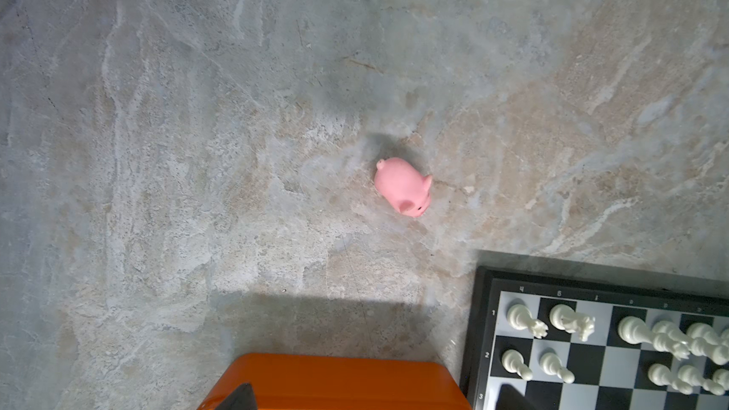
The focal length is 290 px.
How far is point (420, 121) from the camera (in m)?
0.22
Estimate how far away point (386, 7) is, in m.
0.21
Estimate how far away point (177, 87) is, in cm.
20.5
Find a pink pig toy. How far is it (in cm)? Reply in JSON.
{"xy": [403, 185], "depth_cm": 20.0}
